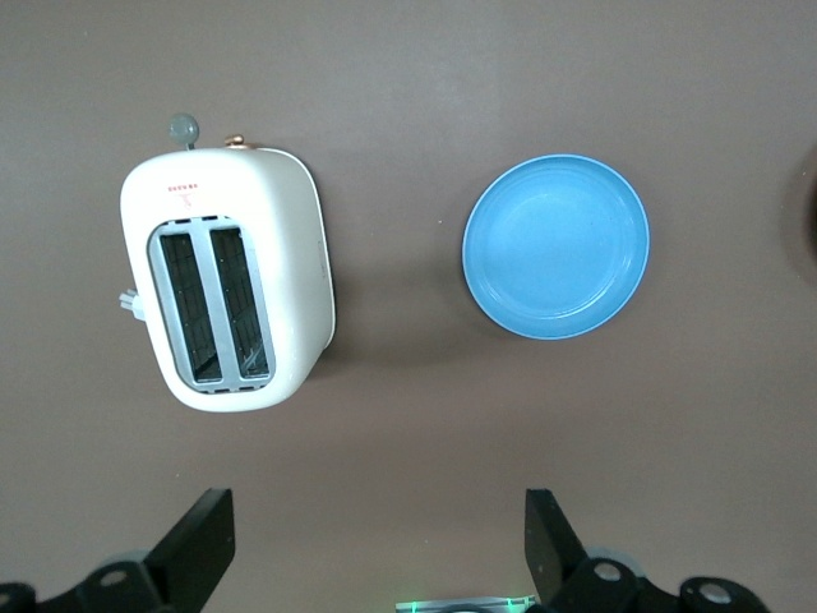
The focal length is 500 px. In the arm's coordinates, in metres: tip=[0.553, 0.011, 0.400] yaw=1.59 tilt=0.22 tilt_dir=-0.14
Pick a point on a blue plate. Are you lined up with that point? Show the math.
Blue plate: at (557, 233)
Going straight down, the gripper lands at: (415, 256)
Offset right in the image ≈ 0.154 m
Offset up in the image ≈ 0.024 m
Image right, in the arm's axes = (cos(yaw), sin(yaw)) = (cos(1.59), sin(1.59)) = (-0.019, 1.000)
Image up, in the arm's axes = (-sin(yaw), cos(yaw)) = (-1.000, -0.019)
Move = offset right × image right + offset up × image up = 0.154 × (-0.019, 1.000) + 0.024 × (-1.000, -0.019) = (-0.027, 0.154) m
New position = tip + move = (0.553, 0.011) + (-0.027, 0.154) = (0.526, 0.165) m
Length of the move = √((-0.027)² + 0.154²) = 0.156 m
Lined up (within 0.02 m)? 0.156 ≥ 0.02, so no
